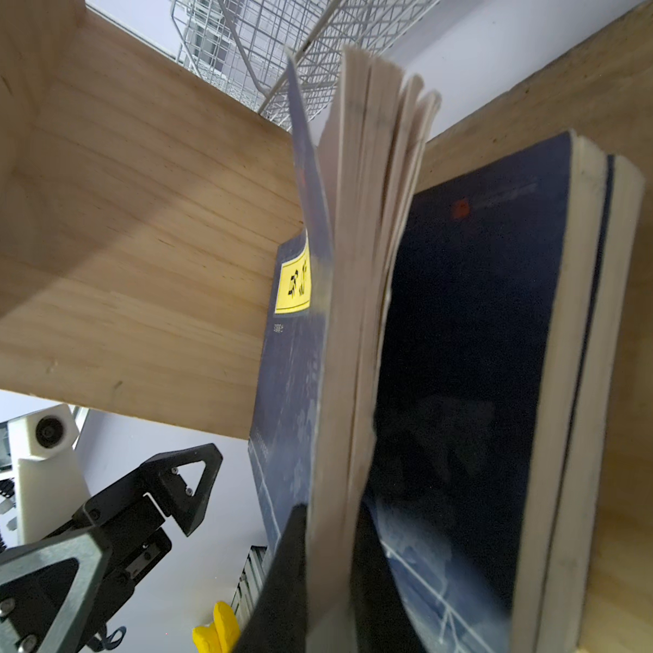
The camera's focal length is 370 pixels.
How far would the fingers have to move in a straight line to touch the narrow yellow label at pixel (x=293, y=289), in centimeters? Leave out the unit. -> 12.2
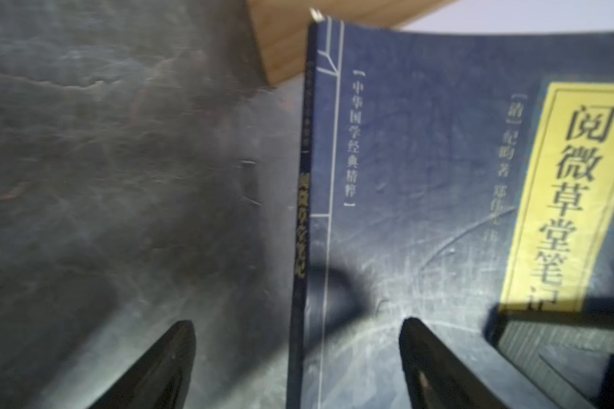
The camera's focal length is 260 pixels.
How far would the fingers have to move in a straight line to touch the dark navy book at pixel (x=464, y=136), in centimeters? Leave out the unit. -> 9.8
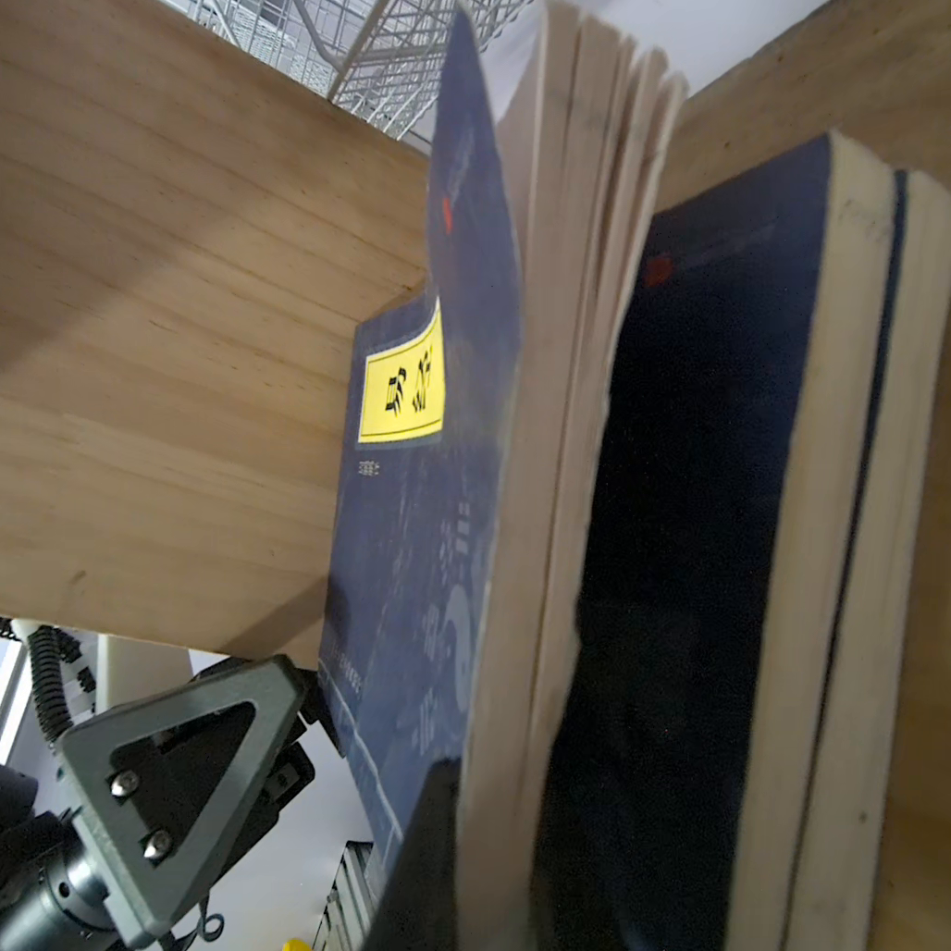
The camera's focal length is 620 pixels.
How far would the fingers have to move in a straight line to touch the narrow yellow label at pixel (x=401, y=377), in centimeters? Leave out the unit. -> 11.1
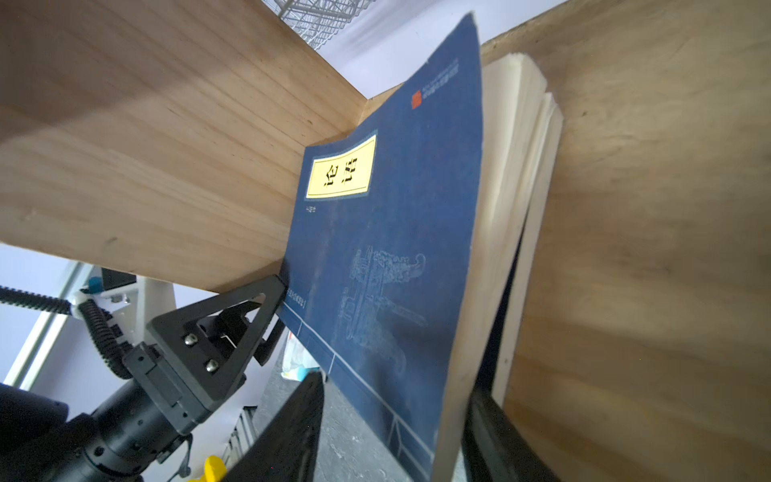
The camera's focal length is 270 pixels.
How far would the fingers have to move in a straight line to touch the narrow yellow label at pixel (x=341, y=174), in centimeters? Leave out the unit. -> 11.6
